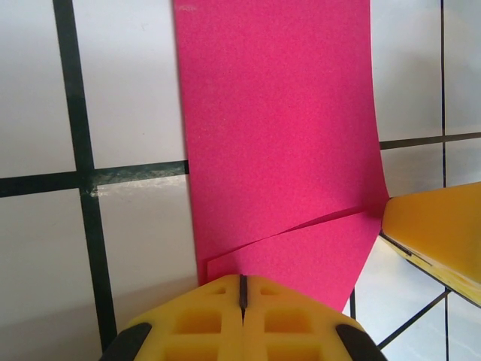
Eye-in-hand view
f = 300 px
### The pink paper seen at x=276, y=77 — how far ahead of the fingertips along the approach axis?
Approx. 0.039 meters.

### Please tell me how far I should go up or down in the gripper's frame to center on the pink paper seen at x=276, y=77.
Up by 0.059 meters.

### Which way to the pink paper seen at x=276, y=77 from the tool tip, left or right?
Right.

